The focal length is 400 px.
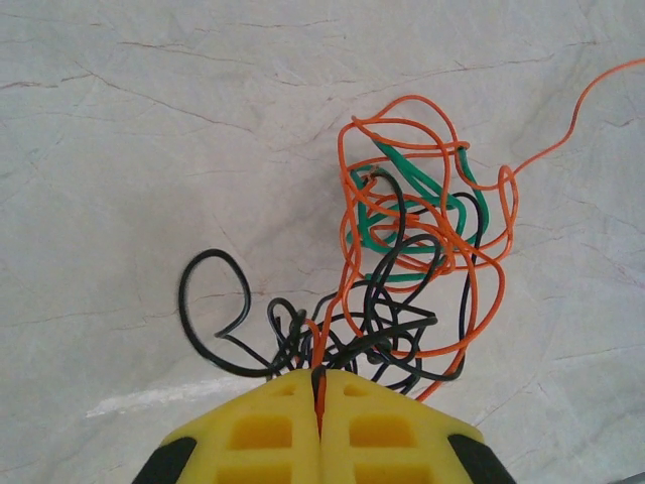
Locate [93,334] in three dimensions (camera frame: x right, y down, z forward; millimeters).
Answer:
(-83, 34, 146)

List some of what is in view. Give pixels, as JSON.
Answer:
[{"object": "cables", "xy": [403, 253]}]

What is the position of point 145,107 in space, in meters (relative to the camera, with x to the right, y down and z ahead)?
(-0.064, -0.051, 0.147)

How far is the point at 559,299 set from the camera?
0.759ft

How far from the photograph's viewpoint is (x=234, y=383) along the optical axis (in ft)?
0.544

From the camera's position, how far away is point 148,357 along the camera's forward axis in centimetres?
15.3

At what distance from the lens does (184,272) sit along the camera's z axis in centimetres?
15.6

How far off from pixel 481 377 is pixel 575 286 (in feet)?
0.276

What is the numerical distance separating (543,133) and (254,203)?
0.167 meters

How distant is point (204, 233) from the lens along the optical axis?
158 mm

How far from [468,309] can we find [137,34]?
193 millimetres

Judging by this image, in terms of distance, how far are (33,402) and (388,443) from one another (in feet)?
0.443

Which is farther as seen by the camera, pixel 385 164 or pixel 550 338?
pixel 550 338

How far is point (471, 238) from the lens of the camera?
200 millimetres

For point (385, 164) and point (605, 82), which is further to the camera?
point (605, 82)

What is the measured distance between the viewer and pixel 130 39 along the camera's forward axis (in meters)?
0.144

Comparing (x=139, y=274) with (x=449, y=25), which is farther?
(x=449, y=25)

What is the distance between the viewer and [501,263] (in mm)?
213
